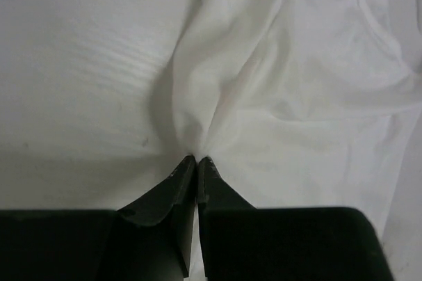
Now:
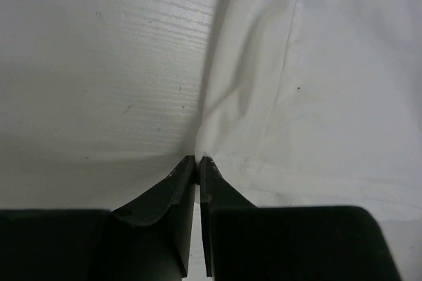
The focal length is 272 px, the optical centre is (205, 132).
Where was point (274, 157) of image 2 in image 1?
out of view
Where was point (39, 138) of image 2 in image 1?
out of view
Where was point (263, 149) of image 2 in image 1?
out of view
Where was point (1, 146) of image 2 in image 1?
out of view
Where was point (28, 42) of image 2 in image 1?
out of view
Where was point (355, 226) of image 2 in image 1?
on the gripper
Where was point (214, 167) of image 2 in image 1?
on the gripper
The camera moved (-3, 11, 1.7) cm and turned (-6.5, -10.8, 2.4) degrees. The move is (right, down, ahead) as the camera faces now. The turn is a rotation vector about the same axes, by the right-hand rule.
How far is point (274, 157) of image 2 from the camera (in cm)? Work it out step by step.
In image 1: out of view, so can't triangulate
Depth by eye ≈ 17.6 cm
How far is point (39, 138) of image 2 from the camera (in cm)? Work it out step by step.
In image 1: out of view, so can't triangulate
Depth by eye ≈ 12.6 cm
